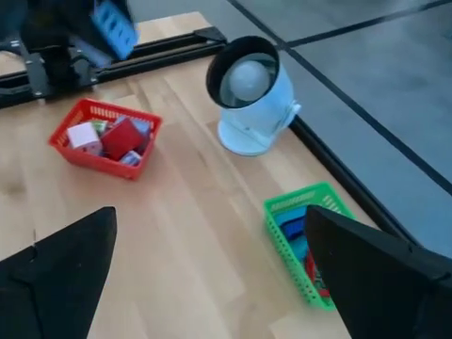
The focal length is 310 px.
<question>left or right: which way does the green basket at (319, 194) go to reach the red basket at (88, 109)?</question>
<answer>left</answer>
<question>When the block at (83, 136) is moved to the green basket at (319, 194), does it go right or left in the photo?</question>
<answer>right</answer>
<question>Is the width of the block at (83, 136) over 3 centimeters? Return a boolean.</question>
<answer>True</answer>
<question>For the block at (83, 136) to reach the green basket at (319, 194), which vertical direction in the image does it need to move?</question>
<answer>down</answer>
